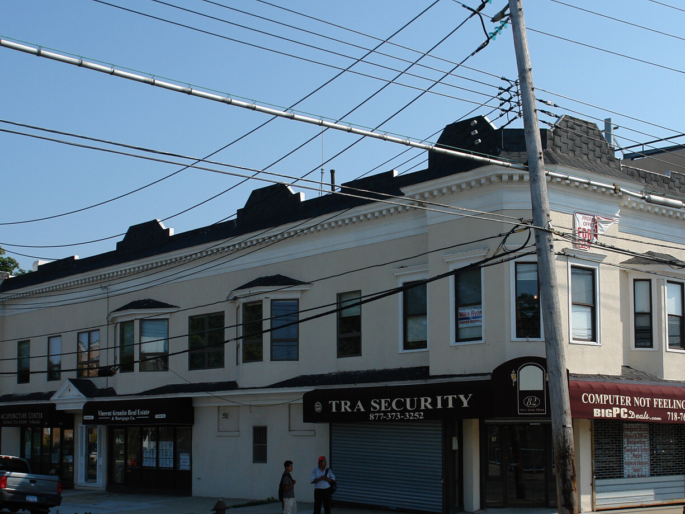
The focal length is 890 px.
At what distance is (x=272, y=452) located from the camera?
26357 mm

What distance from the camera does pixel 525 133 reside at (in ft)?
51.9

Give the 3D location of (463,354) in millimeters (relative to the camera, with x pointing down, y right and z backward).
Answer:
(2314, 2872, -20996)

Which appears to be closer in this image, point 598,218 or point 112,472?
point 598,218

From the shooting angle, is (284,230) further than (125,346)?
No

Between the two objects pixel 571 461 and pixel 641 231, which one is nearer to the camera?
pixel 571 461

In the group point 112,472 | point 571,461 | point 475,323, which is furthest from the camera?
point 112,472

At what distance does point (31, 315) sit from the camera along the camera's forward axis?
39.0 m

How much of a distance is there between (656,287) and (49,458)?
2559cm

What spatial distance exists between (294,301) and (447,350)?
6.62m

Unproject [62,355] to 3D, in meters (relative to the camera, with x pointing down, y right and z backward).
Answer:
(3.97, -11.22, -36.63)

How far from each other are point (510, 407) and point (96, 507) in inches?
556

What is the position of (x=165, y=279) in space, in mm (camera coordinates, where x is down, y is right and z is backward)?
(818, -6222, -31948)

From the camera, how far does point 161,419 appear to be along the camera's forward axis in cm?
2933

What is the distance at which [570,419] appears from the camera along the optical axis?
15.1 metres

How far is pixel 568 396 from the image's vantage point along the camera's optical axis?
621 inches

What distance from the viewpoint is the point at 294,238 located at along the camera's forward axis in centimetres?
2698

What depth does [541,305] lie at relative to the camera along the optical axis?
15.8m

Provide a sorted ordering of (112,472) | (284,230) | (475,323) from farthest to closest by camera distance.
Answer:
(112,472), (284,230), (475,323)

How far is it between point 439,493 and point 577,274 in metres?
6.27

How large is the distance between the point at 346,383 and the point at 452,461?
3.95 meters

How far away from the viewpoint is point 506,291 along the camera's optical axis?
20.4m

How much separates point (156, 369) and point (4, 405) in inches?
376
